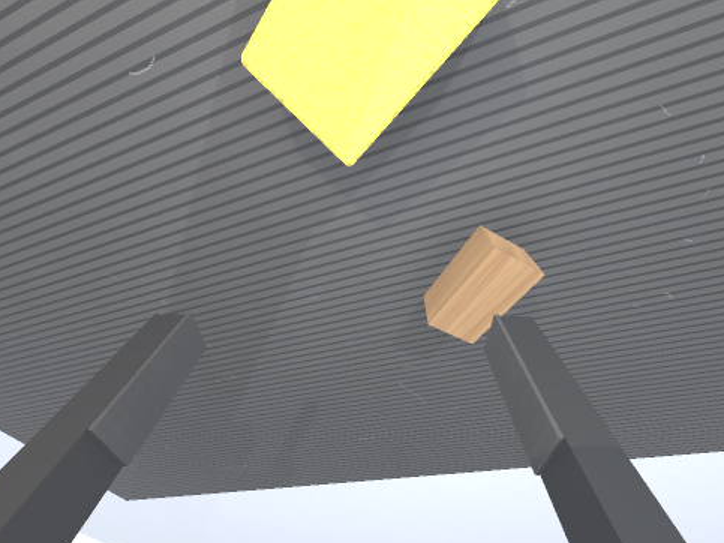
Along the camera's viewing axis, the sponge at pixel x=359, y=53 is 12.4 centimeters out.
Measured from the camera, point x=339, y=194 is 19.0 centimeters away.
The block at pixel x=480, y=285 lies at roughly 18.1 centimeters from the camera.
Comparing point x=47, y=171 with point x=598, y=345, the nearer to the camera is point x=47, y=171.
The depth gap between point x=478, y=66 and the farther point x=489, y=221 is 4.4 centimeters.
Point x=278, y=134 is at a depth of 17.3 centimeters.
